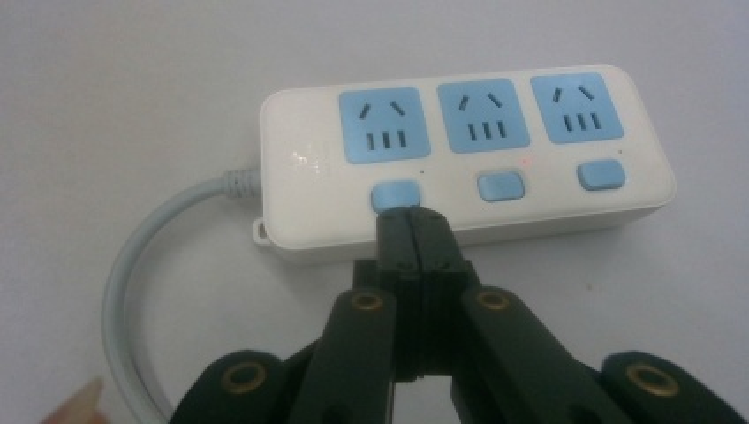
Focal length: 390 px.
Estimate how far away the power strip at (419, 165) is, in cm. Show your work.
Physical size ~ 16.3 cm
Opposite edges: (264, 179), (658, 144)
Size in pixels = sqrt((658 - 264)**2 + (179 - 144)**2) = 396 px
Distance = focal length * physical size / size in pixels = 390 * 16.3 / 396 = 16.1 cm
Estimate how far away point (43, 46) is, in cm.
19.5
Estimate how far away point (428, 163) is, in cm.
15.2
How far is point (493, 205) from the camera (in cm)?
14.8
